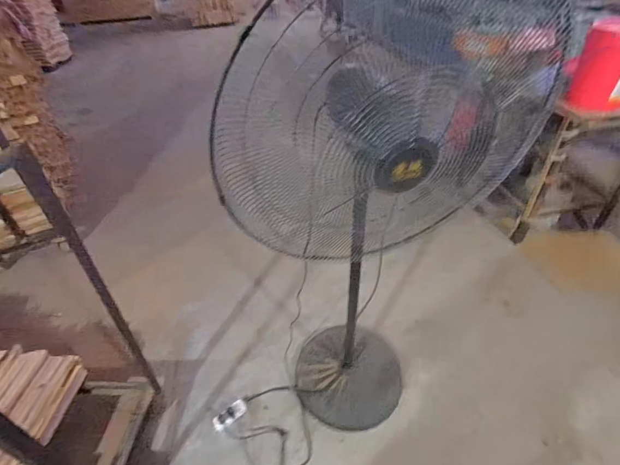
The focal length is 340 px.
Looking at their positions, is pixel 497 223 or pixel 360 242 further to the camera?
pixel 497 223

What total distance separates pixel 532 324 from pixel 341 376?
38.72 inches

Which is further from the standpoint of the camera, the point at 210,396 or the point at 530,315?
the point at 530,315

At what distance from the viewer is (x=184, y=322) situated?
1.748 m

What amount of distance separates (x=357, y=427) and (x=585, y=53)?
6.676 feet

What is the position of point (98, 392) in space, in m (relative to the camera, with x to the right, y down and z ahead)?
(-0.845, 0.638, 1.342)

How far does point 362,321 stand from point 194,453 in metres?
0.894

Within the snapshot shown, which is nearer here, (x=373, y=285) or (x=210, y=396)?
(x=210, y=396)

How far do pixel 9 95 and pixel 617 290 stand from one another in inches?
139.77

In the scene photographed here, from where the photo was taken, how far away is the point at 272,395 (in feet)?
4.611

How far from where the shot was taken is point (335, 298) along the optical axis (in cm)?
173.3

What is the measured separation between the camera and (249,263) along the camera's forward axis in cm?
202.8

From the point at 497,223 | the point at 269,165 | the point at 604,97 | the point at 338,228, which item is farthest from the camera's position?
the point at 497,223

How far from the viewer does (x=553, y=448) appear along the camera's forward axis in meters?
1.230

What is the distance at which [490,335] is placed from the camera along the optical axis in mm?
1620

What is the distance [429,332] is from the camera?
1.644 meters

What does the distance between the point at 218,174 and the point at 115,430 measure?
4.351 ft

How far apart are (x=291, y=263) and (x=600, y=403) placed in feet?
4.962

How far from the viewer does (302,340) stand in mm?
1635

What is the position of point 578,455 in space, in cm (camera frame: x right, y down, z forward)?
(96.9, 80.6, 121.0)

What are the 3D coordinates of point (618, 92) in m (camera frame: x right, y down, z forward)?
(1.472, -0.669, 1.604)

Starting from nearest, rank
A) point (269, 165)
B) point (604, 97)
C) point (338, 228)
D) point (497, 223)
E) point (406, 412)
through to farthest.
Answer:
point (269, 165) → point (338, 228) → point (406, 412) → point (604, 97) → point (497, 223)

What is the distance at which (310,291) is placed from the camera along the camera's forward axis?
5.534ft
